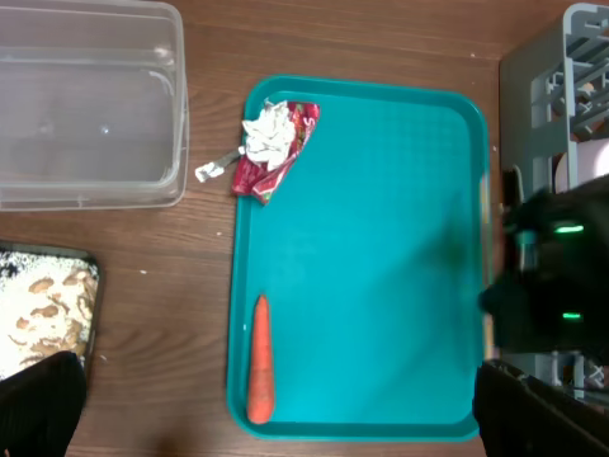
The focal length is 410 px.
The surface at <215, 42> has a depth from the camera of 50 cm.
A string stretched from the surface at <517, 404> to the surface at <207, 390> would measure 41 cm.
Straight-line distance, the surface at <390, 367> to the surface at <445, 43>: 42 cm.
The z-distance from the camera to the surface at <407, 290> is 49 cm.
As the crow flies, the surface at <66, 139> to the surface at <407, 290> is 43 cm.
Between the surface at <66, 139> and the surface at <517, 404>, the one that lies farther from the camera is the surface at <66, 139>.
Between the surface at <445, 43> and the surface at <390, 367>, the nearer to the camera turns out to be the surface at <390, 367>.
